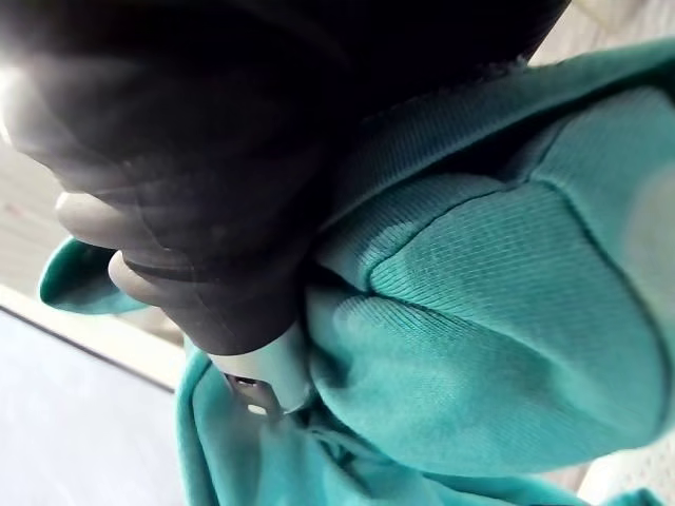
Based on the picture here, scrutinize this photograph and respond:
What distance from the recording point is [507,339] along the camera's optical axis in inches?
2.45

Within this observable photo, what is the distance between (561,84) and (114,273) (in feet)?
0.302

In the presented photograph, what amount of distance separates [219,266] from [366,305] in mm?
30

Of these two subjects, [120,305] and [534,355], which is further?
[120,305]

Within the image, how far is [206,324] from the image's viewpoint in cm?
6.9

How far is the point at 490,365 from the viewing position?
6.5 centimetres

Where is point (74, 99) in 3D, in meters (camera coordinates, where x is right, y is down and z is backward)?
(-0.031, -0.020, -0.039)

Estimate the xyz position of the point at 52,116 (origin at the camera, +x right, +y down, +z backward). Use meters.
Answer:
(-0.035, -0.019, -0.040)

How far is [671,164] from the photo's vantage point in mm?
51

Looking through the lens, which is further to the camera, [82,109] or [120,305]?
[120,305]

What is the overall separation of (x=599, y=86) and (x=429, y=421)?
0.073m

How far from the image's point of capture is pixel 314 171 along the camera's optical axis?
6.2 cm

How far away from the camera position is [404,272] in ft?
0.199

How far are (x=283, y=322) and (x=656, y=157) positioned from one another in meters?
0.074

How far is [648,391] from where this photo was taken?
2.36 inches

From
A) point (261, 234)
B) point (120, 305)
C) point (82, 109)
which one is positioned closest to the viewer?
point (82, 109)

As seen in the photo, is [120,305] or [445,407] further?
[120,305]

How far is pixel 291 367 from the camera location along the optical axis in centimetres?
8.5

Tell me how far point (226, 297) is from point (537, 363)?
6.5cm

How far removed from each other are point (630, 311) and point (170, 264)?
8.4 cm

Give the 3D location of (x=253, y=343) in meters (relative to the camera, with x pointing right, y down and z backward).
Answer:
(-0.017, 0.018, -0.073)

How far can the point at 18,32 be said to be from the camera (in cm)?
3.3

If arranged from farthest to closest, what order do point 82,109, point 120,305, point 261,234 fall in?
1. point 120,305
2. point 261,234
3. point 82,109
